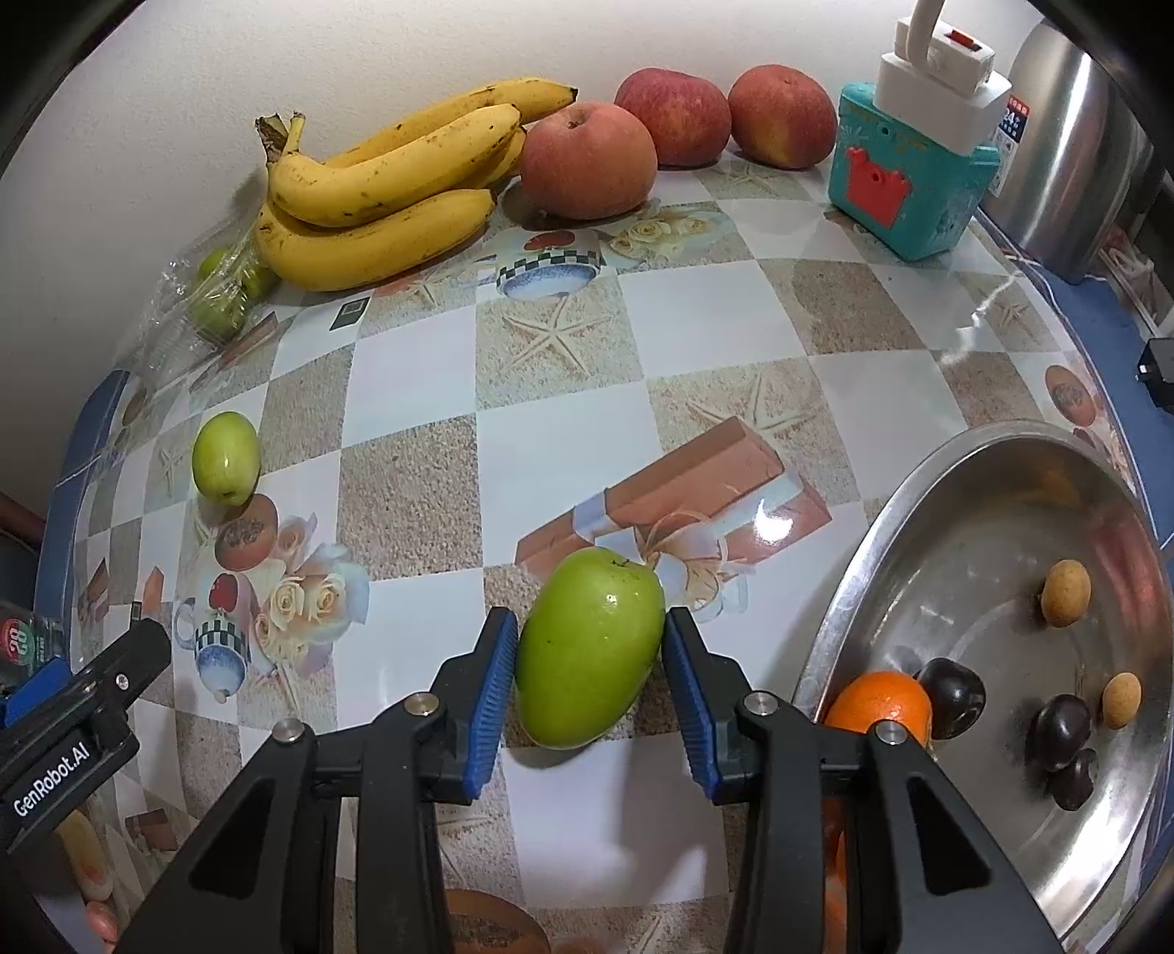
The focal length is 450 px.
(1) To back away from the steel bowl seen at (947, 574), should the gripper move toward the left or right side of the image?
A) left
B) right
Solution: A
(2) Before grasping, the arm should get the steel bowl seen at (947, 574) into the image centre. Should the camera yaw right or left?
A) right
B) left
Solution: A
